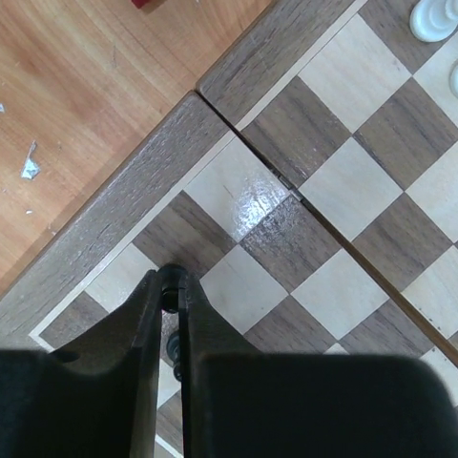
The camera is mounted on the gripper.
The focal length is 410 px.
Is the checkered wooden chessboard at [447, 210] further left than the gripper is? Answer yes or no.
no

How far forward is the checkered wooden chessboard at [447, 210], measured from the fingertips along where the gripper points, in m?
Looks like 0.027 m.

